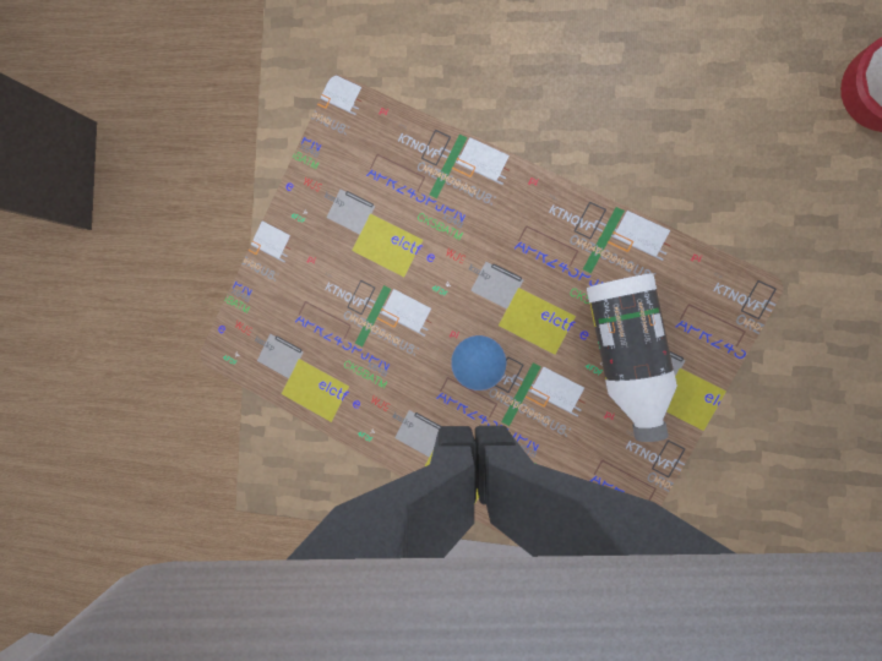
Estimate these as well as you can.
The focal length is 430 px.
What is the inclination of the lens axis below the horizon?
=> 83 deg
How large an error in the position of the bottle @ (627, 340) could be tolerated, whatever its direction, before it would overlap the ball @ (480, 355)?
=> 9 centimetres
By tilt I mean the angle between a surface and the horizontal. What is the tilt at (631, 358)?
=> 22 deg
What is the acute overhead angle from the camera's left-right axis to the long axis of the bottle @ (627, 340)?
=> 78 deg
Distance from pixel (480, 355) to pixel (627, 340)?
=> 14 centimetres
